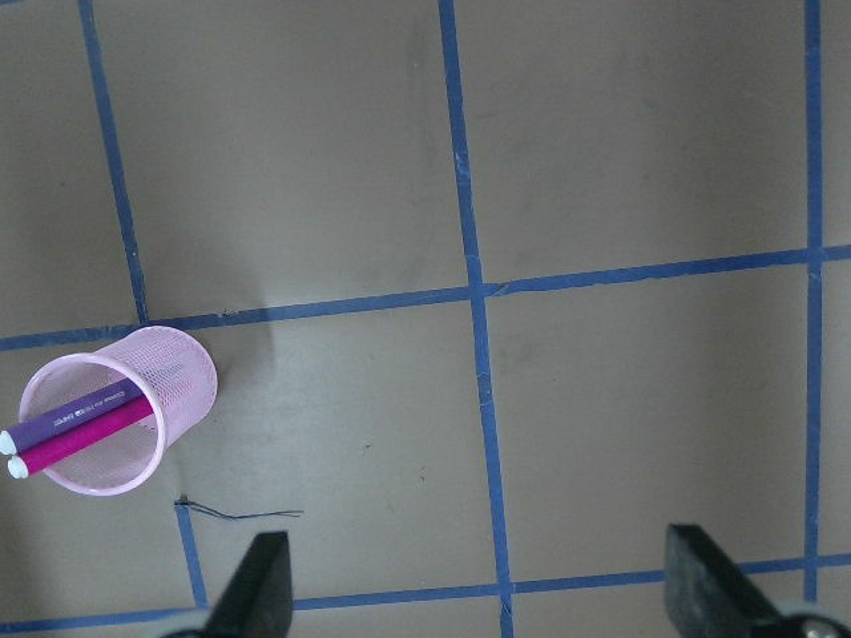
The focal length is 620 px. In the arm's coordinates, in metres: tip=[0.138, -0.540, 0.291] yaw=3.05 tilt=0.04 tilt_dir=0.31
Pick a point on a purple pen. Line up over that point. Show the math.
Purple pen: at (24, 435)
Where the gripper would land: (461, 346)
Offset right in the image ~ -0.255 m
Offset up in the image ~ -0.030 m
Image right, in the arm's axes = (cos(yaw), sin(yaw)) = (cos(3.05), sin(3.05)) = (-0.996, 0.091)
Image up, in the arm's axes = (-sin(yaw), cos(yaw)) = (-0.091, -0.996)
Move = offset right * image right + offset up * image up = -0.255 * (-0.996, 0.091) + (-0.030) * (-0.091, -0.996) = (0.257, 0.007) m
Target = tip + move = (0.138, -0.540) + (0.257, 0.007) = (0.395, -0.533) m
Distance to move = sqrt(0.257**2 + 0.007**2) = 0.257 m
Lined up before moving (within 0.02 m)? 0.257 >= 0.02, so no
